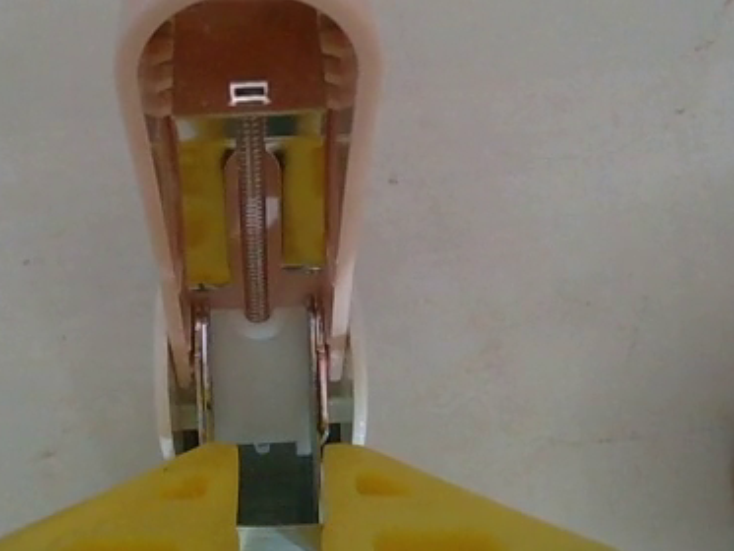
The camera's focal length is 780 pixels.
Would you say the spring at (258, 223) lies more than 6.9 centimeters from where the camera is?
Yes
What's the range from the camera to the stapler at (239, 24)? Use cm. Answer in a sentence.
The stapler at (239, 24) has a depth from the camera of 6.5 centimeters.
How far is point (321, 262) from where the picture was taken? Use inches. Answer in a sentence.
Point (321, 262) lies at roughly 3.7 inches from the camera.
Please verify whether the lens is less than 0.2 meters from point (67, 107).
Yes
